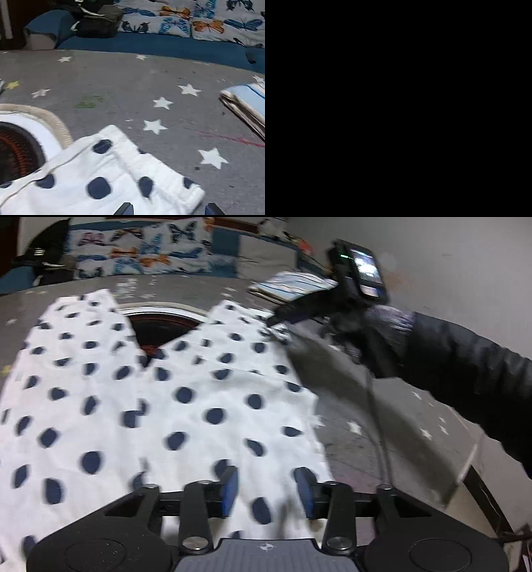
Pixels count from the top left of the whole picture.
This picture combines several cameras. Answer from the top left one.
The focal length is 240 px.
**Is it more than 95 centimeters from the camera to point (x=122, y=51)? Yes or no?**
Yes.

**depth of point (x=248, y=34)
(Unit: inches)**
56.0 inches.

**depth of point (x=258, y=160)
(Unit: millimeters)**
207 millimeters.

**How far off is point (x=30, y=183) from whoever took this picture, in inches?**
7.5 inches.

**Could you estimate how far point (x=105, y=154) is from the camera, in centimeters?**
20.9 centimeters.

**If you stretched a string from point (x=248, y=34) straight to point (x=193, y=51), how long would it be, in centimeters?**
49.5 centimeters.

